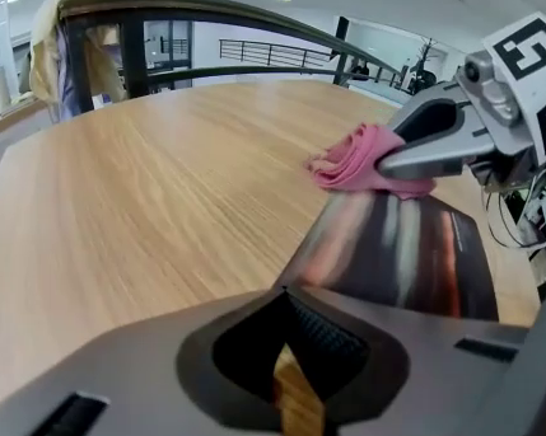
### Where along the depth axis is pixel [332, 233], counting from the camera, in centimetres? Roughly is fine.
around 16 centimetres

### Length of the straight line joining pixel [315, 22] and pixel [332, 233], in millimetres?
around 6102 millimetres

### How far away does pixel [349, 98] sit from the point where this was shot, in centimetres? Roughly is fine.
around 58 centimetres

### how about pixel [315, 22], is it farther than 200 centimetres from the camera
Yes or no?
yes

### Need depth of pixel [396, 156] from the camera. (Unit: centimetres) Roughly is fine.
around 15 centimetres

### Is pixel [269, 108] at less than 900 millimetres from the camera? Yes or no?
yes

